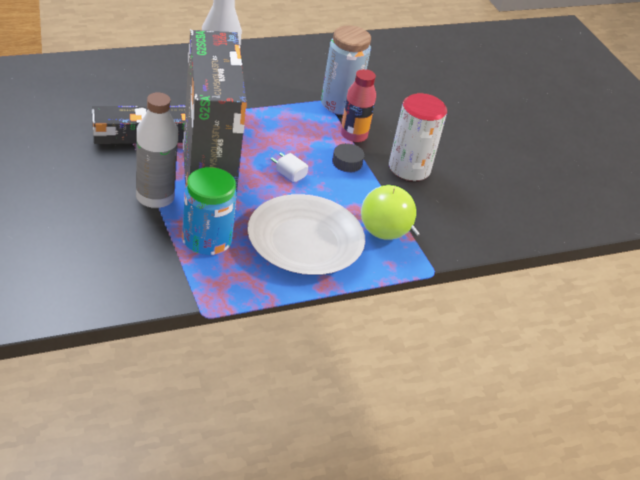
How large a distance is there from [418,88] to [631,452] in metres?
1.088

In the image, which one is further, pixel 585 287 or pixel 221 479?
pixel 585 287

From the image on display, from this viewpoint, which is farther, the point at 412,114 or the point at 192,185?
the point at 412,114

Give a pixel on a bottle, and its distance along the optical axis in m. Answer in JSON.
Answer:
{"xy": [359, 107], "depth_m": 1.535}

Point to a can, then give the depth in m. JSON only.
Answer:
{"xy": [417, 136], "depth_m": 1.467}

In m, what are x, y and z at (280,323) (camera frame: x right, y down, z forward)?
(-0.097, 0.204, 2.432)

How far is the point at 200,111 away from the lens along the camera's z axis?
1262mm

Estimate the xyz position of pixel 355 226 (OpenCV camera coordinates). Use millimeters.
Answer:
(50, -19, 1401)

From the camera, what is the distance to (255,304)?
1288mm

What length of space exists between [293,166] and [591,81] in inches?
26.15

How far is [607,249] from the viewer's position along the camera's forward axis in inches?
58.77

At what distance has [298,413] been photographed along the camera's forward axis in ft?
7.342

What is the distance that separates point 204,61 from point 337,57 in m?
0.304

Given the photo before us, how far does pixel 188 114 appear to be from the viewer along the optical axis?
1378 mm

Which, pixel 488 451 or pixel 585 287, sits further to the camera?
pixel 585 287

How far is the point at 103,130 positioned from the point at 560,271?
1.603 m

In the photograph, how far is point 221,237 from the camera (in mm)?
1322

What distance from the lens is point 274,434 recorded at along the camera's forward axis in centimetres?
218.6

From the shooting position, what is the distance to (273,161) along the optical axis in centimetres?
149.4
